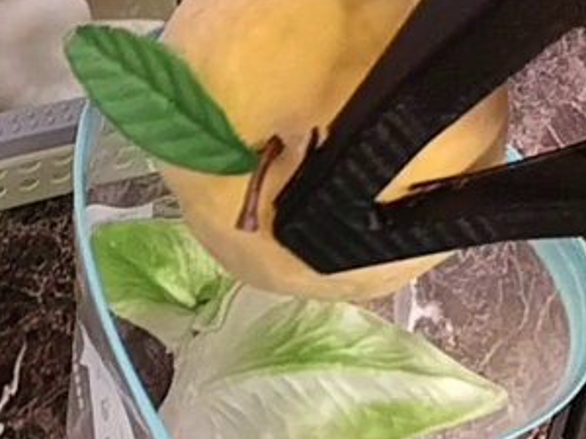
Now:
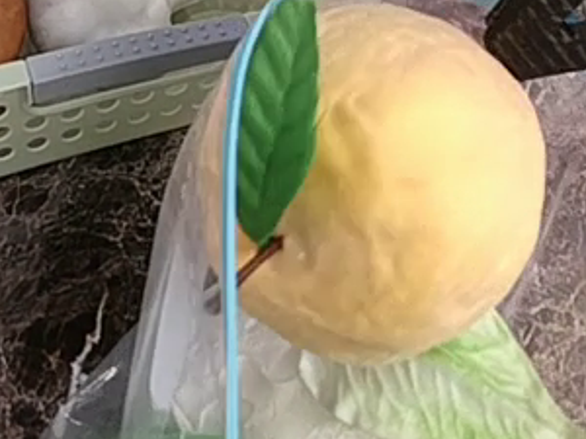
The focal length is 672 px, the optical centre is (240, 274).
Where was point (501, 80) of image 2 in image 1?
moved
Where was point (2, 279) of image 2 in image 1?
out of view
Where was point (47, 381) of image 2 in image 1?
out of view
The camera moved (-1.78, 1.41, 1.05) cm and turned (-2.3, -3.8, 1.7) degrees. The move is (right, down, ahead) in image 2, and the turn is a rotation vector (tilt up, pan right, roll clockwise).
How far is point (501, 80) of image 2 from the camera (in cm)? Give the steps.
Match in image 1: it moved, so can't triangulate
Depth by eye ≈ 11.9 cm
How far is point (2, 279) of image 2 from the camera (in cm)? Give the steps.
Match in image 1: out of view, so can't triangulate
Depth by eye ≈ 26.1 cm
